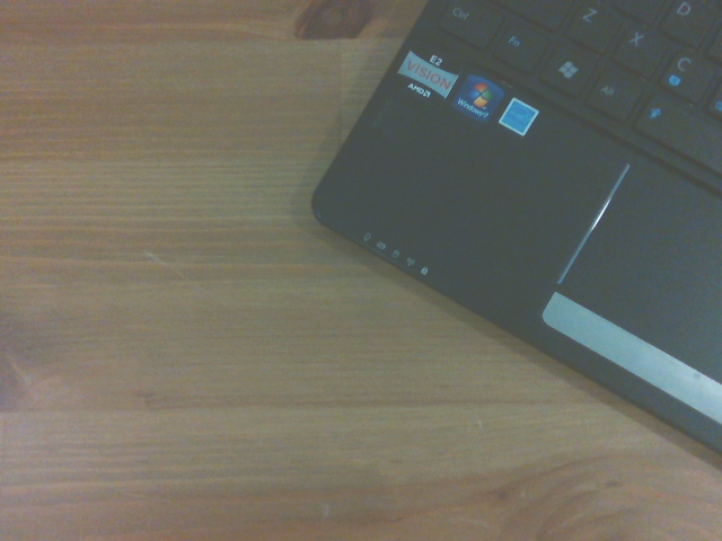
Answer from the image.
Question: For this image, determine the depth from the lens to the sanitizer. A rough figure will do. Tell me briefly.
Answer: This photo doesn't show any sanitizer.

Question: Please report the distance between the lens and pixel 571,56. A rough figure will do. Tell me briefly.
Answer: Close to 22 cm.

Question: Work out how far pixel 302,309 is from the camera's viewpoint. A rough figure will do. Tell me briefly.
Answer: Maybe 23 cm.

